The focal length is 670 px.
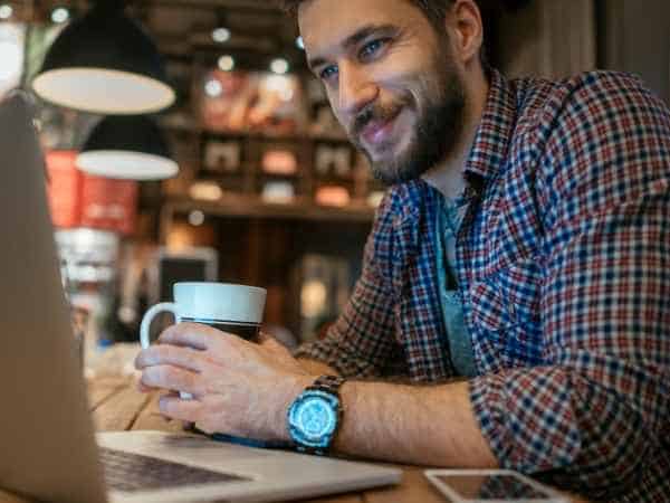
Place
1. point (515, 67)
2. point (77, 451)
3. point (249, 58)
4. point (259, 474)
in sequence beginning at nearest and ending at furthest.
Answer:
point (77, 451)
point (259, 474)
point (515, 67)
point (249, 58)

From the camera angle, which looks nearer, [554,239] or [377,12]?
[554,239]

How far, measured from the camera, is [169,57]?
284 inches

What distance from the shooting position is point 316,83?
7350 mm

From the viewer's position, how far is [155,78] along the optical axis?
8.44 feet

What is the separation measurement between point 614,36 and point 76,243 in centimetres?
498

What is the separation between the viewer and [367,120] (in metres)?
1.12

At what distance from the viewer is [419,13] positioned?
111cm

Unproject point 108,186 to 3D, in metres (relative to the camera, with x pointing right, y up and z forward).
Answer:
(-2.23, 0.64, 6.53)

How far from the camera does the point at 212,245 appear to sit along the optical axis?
23.8 feet

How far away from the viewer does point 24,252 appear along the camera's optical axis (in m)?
0.44

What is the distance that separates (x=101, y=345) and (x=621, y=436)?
299 centimetres

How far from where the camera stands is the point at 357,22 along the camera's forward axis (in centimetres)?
105

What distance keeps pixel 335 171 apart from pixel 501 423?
6.61m

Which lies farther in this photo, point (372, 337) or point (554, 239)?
point (372, 337)

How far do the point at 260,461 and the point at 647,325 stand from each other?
1.38 feet

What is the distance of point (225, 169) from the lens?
7092 mm

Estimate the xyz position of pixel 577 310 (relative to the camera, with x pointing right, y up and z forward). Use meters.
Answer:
(0.26, -0.06, 0.74)

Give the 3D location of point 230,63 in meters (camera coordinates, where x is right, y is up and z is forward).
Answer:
(-1.11, 2.00, 7.10)

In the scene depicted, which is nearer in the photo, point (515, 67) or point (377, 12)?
point (377, 12)

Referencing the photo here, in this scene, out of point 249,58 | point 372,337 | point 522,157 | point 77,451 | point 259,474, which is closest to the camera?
point 77,451

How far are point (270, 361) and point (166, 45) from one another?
7000 millimetres

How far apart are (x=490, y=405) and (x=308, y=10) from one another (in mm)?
728
